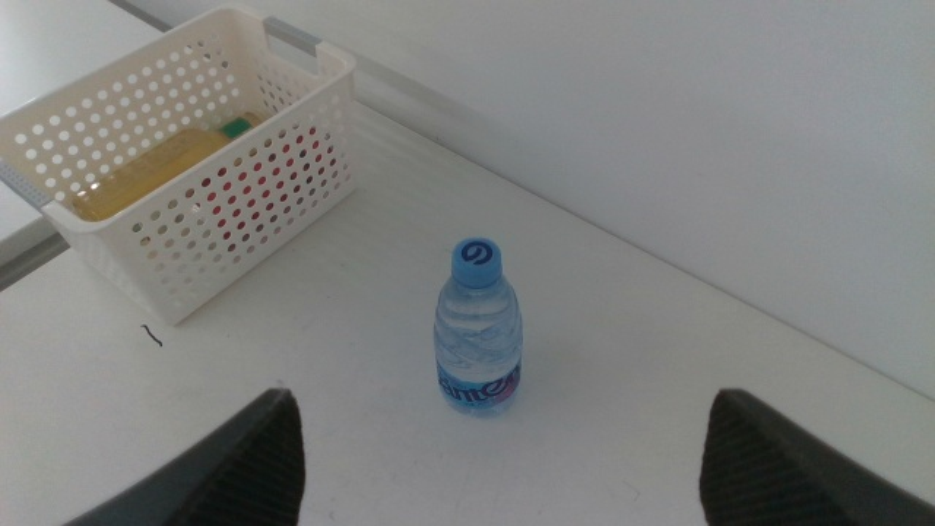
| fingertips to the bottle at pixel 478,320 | 30 centimetres |
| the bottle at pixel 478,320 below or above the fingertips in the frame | above |
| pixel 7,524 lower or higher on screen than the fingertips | lower |
